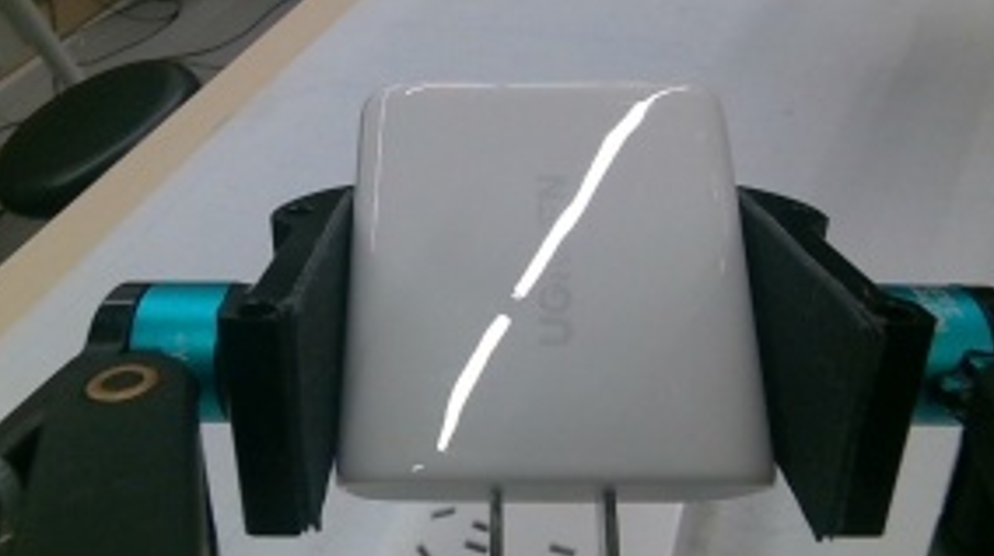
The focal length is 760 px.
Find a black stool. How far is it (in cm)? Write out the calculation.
Location: (82, 131)
Edges: (0, 203), (163, 60)
Apparent size = √((163 - 0)² + (203 - 60)²) = 217 px
Real size ≈ 30.0 cm
Depth = focal length · real size / apparent size = 760 · 30.0 / 217 = 105.1 cm
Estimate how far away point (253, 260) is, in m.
0.394
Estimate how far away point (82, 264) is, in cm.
43.3
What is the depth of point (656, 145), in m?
0.101
